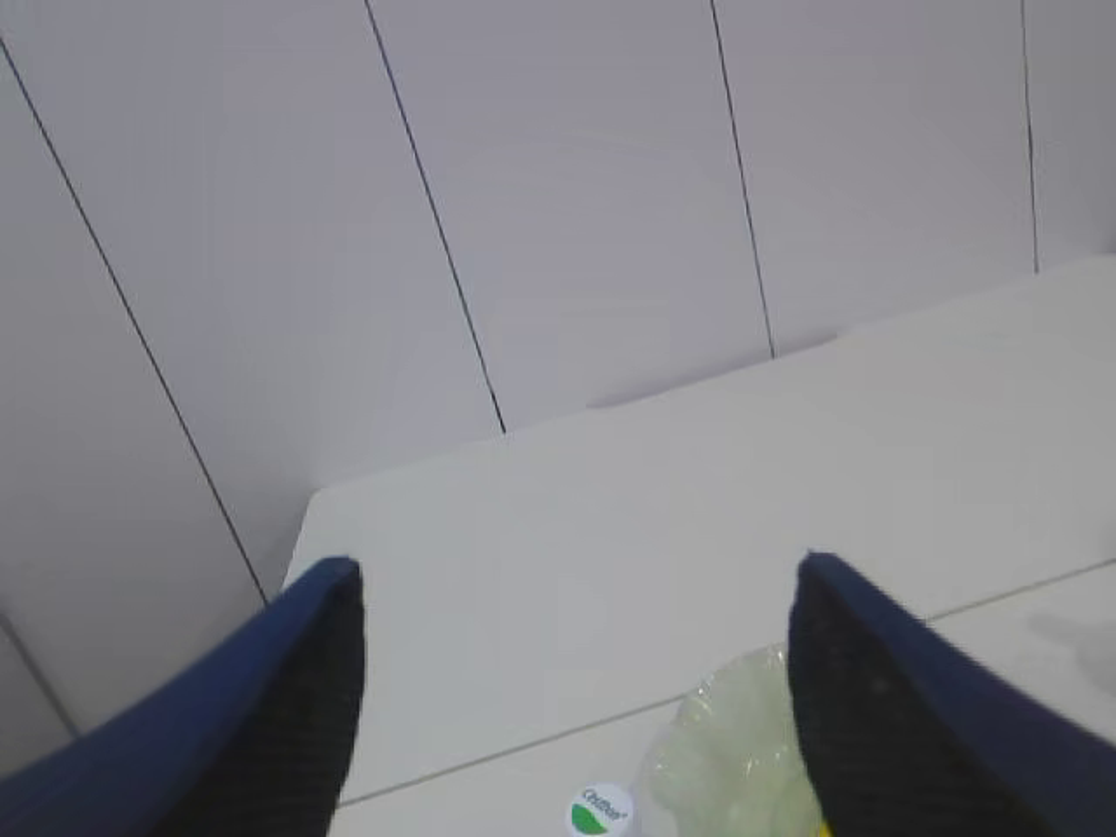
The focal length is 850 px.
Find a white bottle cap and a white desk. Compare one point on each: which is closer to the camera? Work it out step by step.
White bottle cap: pixel (600, 809), depth ≈ 36.1 cm
White desk: pixel (698, 522), depth ≈ 88.7 cm
Compare the depths: 36.1 < 88.7
Closer to the camera: white bottle cap
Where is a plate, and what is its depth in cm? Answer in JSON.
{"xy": [722, 759], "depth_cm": 56.3}
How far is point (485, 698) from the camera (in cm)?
71.8
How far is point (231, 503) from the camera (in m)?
1.190
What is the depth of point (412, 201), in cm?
106.4
